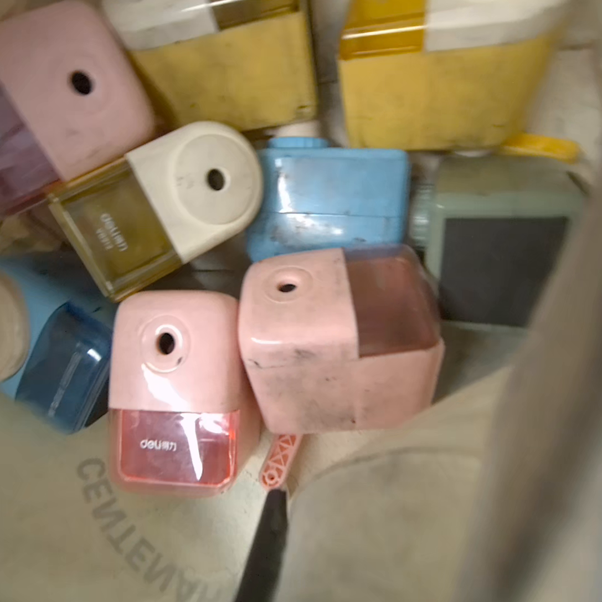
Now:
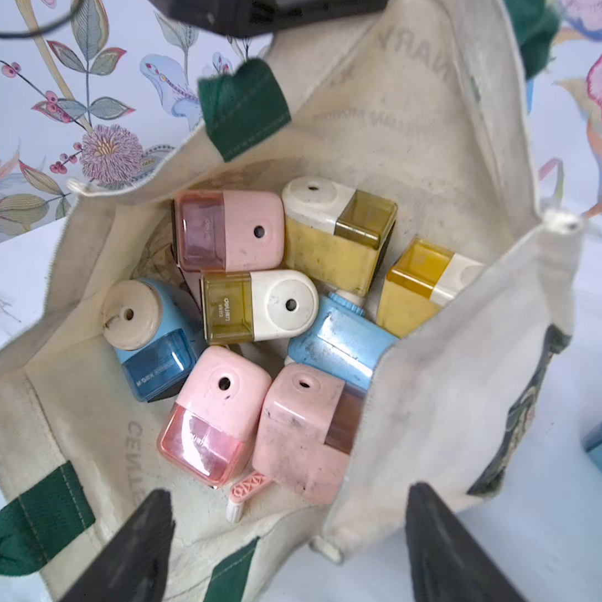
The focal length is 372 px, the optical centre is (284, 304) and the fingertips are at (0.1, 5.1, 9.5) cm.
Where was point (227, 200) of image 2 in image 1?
out of view
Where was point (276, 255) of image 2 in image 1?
[136, 113]
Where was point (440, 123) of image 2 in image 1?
out of view
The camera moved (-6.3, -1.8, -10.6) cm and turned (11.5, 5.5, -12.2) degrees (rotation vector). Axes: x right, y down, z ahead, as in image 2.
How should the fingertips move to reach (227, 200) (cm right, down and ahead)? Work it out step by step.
Same point in image 1: out of view, so can't triangulate
Estimated depth ≈ 25.8 cm
Right of the camera ≈ -3.9 cm
Down from the camera ≈ -6.7 cm
Offset = (right, down, depth) − fingertips = (-3.9, -6.7, 25.8) − (0.1, 5.1, 9.5) = (-4.0, -11.8, 16.3) cm
Between the fingers? no
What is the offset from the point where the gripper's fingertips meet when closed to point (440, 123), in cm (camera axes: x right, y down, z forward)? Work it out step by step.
Same point in image 1: out of view, so can't triangulate
Estimated depth ≈ 21.2 cm
Right of the camera ≈ 8.9 cm
Down from the camera ≈ -9.6 cm
Offset = (right, down, depth) − fingertips = (8.9, -9.6, 21.2) − (0.1, 5.1, 9.5) = (8.8, -14.7, 11.7) cm
Between the fingers? no
